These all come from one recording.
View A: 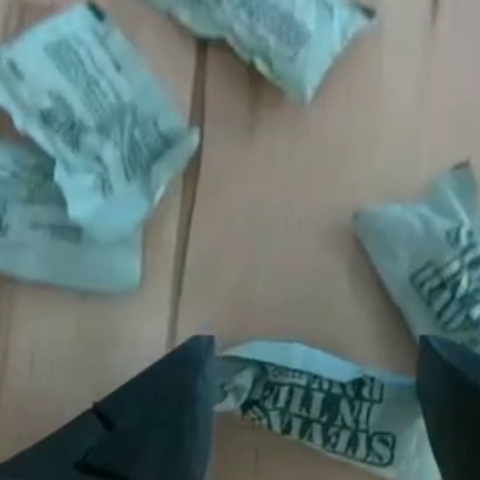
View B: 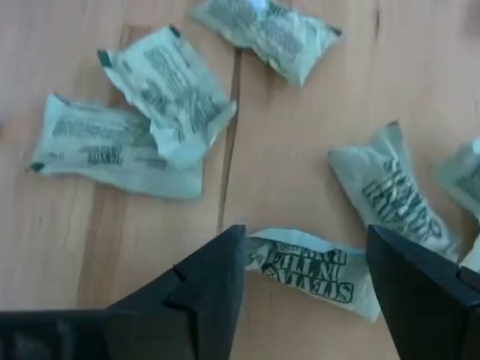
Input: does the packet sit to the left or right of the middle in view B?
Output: left
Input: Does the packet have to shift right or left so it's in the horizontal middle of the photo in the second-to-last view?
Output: right
